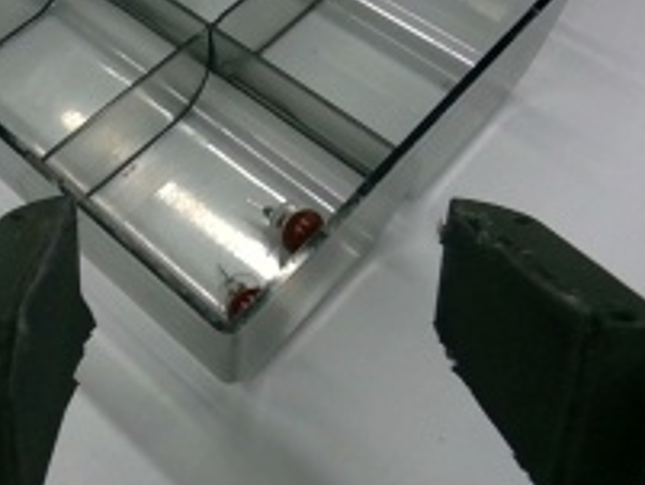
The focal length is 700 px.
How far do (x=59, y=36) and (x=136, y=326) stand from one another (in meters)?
0.093

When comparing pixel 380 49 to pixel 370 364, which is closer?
pixel 370 364

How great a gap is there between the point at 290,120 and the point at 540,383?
0.369 ft

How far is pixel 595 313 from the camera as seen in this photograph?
72mm

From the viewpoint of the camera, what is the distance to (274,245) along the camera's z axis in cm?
16.9

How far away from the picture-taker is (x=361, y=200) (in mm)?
127

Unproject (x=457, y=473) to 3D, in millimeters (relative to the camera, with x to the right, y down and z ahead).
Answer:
(27, 47, 152)

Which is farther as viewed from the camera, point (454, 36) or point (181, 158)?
point (454, 36)

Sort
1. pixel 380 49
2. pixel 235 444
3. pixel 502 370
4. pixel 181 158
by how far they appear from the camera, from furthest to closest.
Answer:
pixel 380 49, pixel 181 158, pixel 235 444, pixel 502 370

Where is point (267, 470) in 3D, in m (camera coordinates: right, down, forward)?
(-0.012, 0.047, 0.146)

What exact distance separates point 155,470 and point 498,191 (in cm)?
10.7

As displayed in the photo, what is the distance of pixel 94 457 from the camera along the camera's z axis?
14.2 cm

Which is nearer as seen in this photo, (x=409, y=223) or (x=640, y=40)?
(x=409, y=223)

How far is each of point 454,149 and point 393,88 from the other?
0.087 feet

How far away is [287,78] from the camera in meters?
0.164

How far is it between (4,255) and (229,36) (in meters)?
0.107

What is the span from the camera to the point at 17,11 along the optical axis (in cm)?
18.6

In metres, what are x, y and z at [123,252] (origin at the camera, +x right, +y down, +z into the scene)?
(-0.035, 0.002, 0.118)

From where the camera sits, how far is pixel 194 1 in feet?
0.672

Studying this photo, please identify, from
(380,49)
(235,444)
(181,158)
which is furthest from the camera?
(380,49)

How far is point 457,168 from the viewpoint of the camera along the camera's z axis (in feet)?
0.613

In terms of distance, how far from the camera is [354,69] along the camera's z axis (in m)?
0.198

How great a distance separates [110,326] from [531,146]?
4.63 inches
